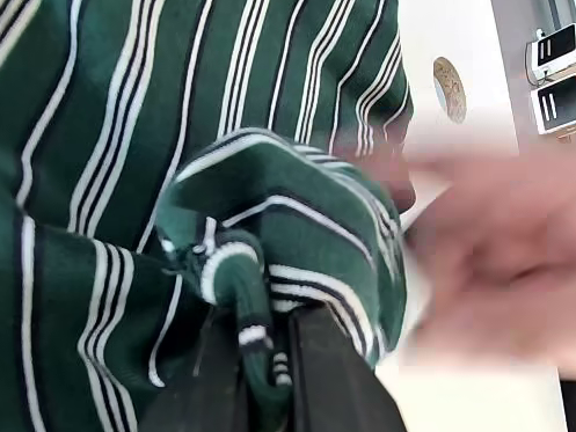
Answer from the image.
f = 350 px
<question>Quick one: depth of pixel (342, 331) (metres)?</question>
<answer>Pixel (342, 331) sits about 0.068m away.</answer>
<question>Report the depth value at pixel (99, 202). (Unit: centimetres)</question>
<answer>It's about 11.5cm away.</answer>
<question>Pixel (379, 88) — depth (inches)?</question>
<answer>It's 8.5in away.</answer>
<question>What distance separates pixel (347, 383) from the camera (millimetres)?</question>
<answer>Roughly 58mm from the viewpoint.</answer>
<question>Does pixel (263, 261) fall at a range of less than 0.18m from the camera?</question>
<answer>yep</answer>
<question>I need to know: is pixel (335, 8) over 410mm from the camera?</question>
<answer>nope</answer>
